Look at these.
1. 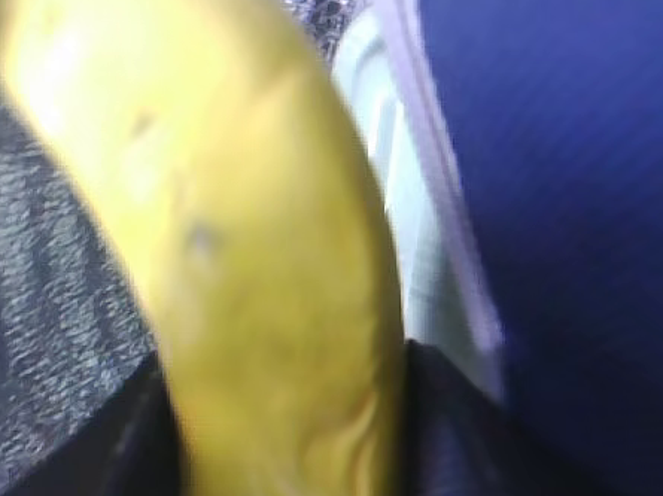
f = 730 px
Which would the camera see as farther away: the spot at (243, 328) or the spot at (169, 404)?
spot at (169, 404)
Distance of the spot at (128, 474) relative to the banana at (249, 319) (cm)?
2.5
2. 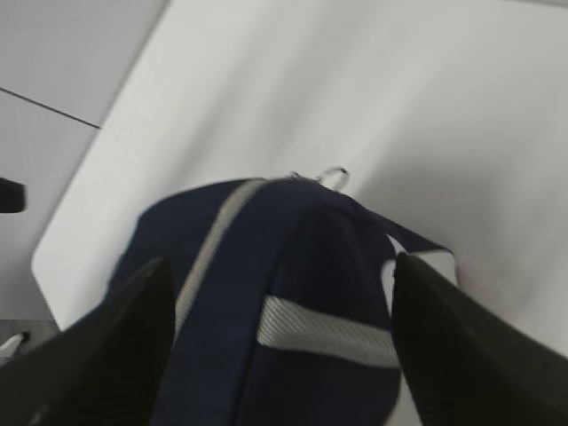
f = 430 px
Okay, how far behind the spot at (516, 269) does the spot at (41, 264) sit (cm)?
45.7
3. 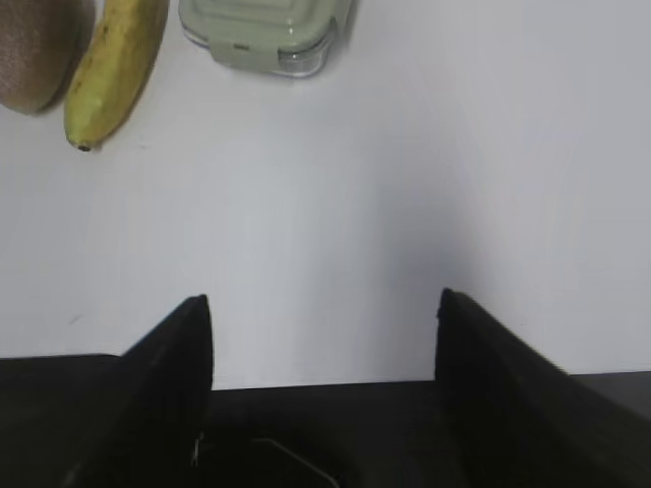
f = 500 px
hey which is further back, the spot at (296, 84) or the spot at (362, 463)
spot at (296, 84)
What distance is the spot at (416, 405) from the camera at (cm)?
29.6
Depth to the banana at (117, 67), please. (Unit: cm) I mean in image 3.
33.7
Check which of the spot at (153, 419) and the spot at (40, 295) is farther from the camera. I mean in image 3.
spot at (40, 295)
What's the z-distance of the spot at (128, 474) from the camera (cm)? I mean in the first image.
8.9
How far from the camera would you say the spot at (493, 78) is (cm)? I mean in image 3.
34.7
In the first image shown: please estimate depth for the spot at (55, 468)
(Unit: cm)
8.1
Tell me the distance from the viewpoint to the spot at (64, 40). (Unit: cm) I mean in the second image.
69.7
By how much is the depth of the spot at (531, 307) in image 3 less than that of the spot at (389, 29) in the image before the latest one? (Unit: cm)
13.0
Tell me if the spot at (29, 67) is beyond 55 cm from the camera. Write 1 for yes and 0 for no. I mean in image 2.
1
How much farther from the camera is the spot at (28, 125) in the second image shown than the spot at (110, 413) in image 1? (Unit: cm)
64.2
